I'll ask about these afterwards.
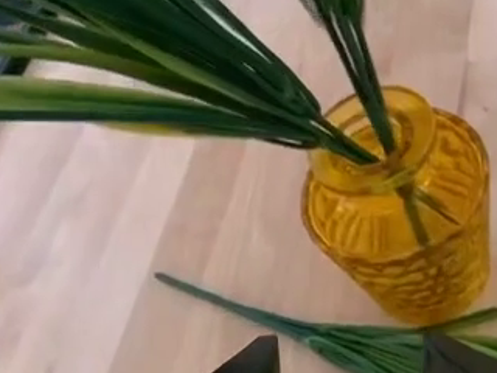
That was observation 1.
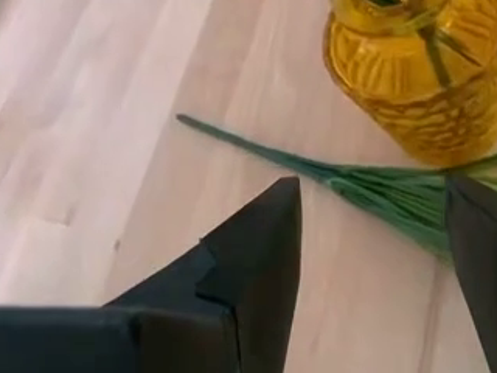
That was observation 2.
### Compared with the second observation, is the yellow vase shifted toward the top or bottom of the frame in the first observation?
bottom

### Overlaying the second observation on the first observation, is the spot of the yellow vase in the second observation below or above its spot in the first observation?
above

